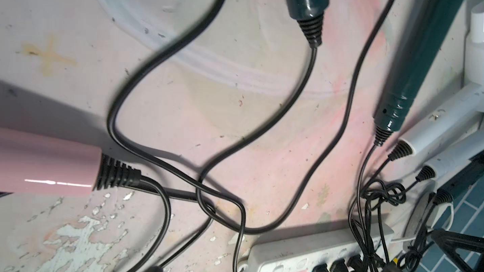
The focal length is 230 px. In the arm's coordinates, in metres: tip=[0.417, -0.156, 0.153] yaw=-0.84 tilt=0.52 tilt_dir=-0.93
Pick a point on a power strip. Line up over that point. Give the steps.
Power strip: pixel (282, 262)
Where the gripper would land: (197, 130)
Gap right in the picture ≈ 0.070 m
Gap up in the picture ≈ -0.180 m
Picture right, in the arm's axes = (cos(yaw), sin(yaw)) = (cos(-0.84), sin(-0.84)) = (0.667, -0.745)
Picture up, in the arm's axes = (-sin(yaw), cos(yaw)) = (0.745, 0.667)
Move = gap right × picture right + gap up × picture up = 0.070 × (0.667, -0.745) + (-0.180) × (0.745, 0.667) = (-0.087, -0.172) m
New position = tip + move = (0.417, -0.156) + (-0.087, -0.172) = (0.330, -0.328) m
Length of the move = √((-0.087)² + (-0.172)²) = 0.193 m
Lined up to begin with (within 0.02 m)? 0.193 ≥ 0.02, so no
